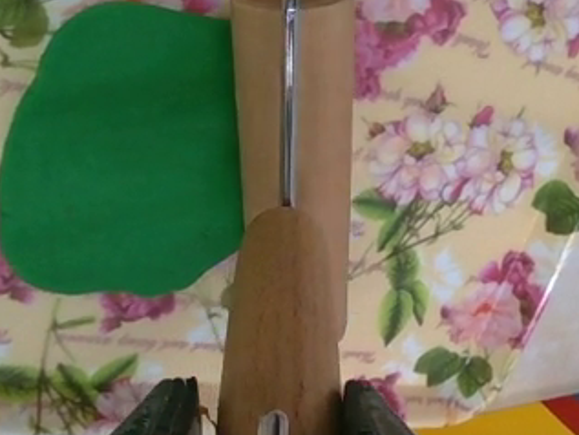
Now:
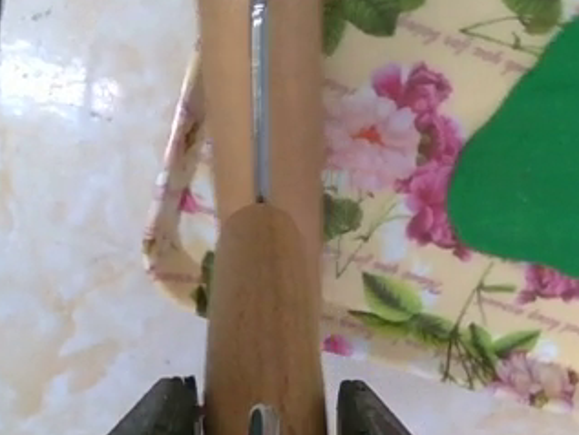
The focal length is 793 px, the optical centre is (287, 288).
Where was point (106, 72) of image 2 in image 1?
out of view
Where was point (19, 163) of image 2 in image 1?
out of view
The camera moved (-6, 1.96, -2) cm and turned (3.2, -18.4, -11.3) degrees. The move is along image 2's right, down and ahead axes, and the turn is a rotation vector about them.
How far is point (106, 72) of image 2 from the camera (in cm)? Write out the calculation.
Same point in image 1: out of view, so can't triangulate
Depth ≈ 23.4 cm
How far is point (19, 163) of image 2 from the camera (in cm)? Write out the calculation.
Same point in image 1: out of view, so can't triangulate
Depth ≈ 24.7 cm
